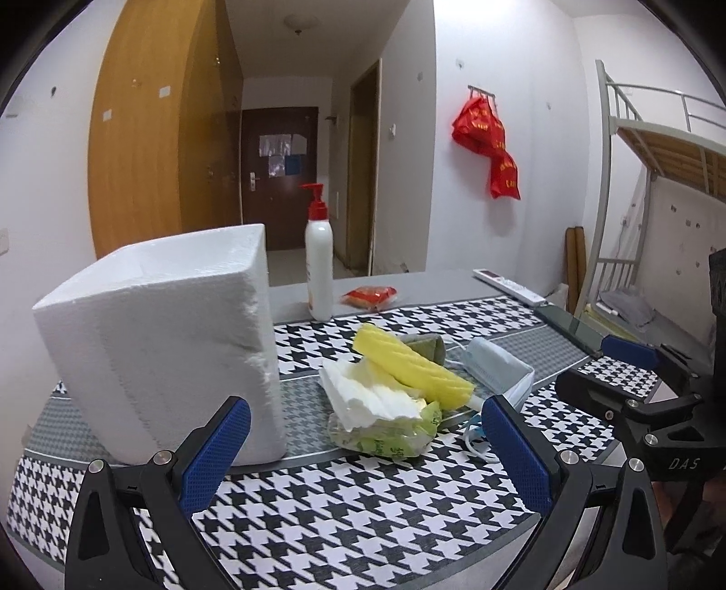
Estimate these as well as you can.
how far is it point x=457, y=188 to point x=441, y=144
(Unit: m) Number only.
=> 0.26
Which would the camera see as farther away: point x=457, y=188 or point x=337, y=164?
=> point x=337, y=164
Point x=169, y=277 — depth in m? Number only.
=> 0.12
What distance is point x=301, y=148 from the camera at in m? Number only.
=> 3.20
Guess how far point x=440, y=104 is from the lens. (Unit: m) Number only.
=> 1.10
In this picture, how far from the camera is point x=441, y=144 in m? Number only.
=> 1.21
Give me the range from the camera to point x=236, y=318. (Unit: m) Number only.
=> 0.14
